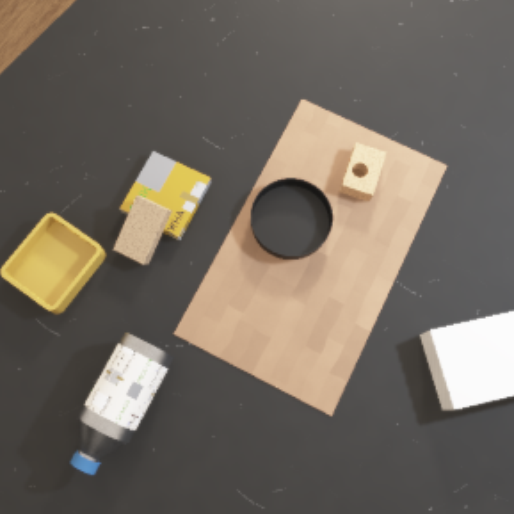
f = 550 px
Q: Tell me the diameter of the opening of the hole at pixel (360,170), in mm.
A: 21
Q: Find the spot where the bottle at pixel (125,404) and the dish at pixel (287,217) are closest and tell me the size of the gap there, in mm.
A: 176
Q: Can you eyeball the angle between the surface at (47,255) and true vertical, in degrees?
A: 90
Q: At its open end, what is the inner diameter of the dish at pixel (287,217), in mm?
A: 102
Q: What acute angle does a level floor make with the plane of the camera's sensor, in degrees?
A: 16
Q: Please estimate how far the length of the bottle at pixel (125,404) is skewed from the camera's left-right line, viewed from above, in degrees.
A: 64
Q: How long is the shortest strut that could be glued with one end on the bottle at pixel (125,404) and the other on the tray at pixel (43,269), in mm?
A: 88
